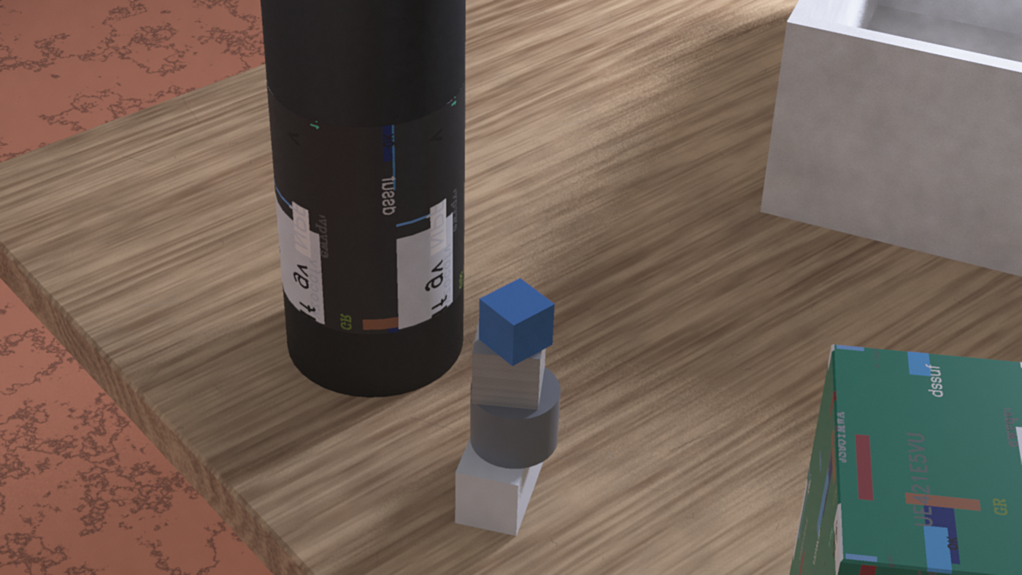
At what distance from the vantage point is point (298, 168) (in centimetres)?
75.4

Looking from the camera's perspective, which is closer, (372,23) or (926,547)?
(926,547)

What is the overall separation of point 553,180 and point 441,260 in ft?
0.628

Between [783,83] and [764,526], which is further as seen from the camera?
[783,83]

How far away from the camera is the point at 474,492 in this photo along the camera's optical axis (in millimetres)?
747

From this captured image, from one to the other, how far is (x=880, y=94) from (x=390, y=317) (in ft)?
0.925

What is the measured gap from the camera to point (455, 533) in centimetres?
75.7

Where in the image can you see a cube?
[516,322]

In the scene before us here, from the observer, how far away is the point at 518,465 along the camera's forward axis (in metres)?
0.744

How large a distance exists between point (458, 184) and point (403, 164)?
0.045 meters

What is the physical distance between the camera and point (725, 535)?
76.0 cm

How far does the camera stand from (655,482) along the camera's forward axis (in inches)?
30.90

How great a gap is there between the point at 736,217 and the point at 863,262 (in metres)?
0.074

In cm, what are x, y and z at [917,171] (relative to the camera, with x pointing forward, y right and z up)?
(89.7, 21.2, 6.1)

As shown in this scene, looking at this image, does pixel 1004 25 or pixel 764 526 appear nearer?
pixel 764 526

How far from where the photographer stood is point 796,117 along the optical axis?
0.907 meters

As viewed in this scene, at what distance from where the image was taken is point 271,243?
0.918 m

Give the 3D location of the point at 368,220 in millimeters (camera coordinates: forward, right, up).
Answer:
(759, -63, 30)
